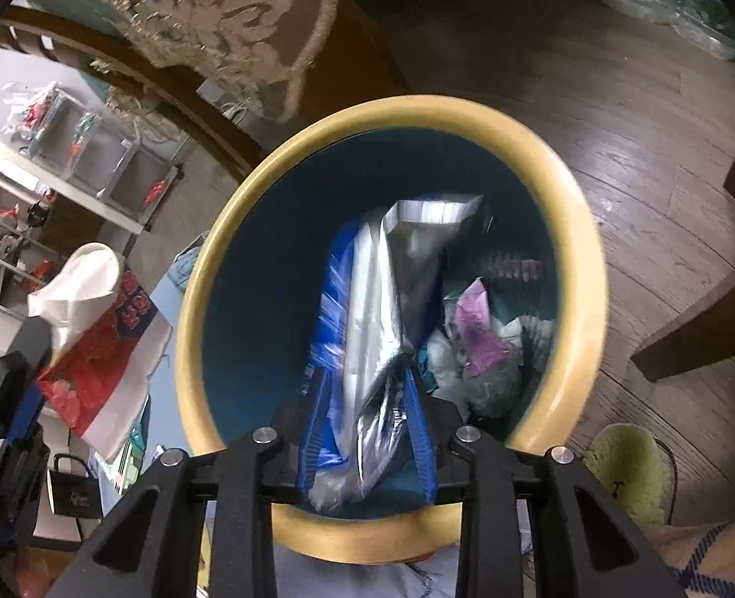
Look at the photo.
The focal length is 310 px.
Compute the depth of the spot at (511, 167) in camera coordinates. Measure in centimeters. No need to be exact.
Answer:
13 cm.
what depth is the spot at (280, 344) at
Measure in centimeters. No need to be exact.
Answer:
26 cm.
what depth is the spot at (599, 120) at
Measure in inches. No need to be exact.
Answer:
14 in.
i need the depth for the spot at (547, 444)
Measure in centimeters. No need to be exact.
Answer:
8 cm.
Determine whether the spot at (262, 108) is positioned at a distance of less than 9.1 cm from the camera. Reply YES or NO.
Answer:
NO.
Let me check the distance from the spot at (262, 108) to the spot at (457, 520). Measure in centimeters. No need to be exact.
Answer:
28 cm.
